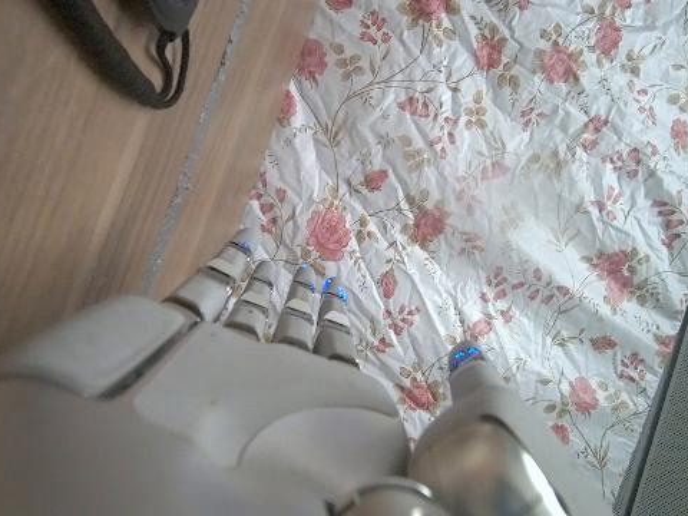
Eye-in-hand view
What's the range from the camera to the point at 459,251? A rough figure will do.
Estimated at 567 millimeters.

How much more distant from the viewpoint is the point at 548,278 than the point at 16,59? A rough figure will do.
I'd say 479 millimeters.

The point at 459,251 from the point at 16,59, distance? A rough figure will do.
Around 558 millimeters.

